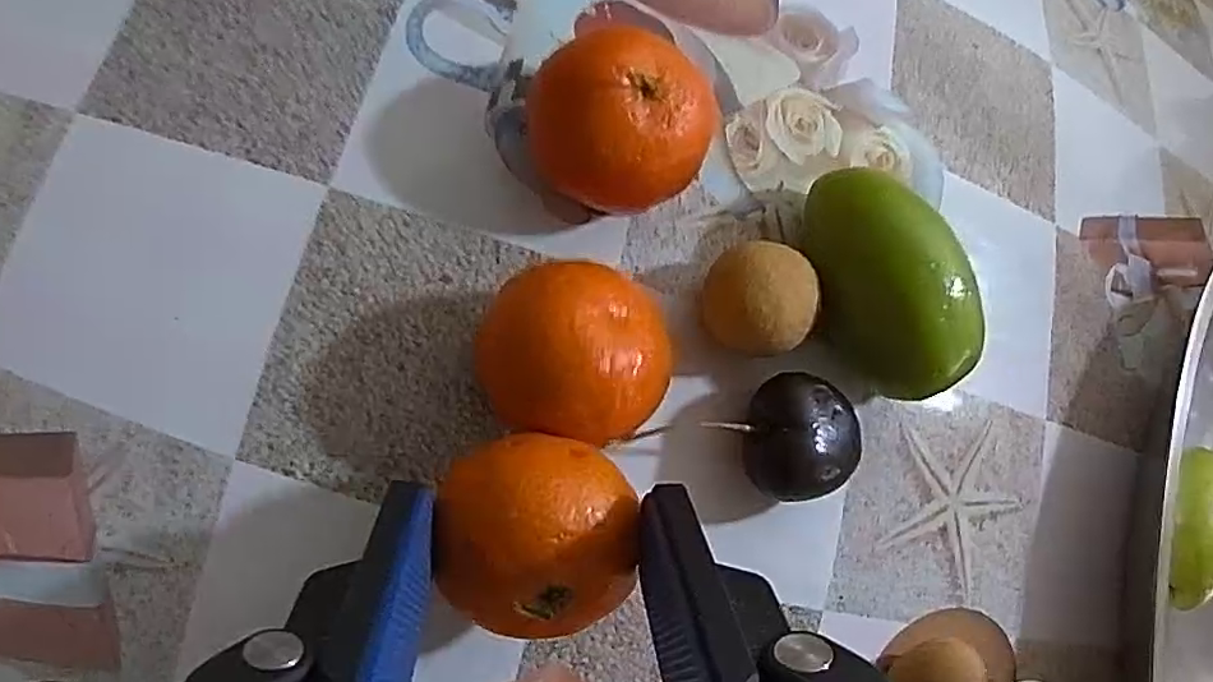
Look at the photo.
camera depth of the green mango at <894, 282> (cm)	15
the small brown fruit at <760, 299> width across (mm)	26
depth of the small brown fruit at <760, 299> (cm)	15
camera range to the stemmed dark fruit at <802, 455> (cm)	15
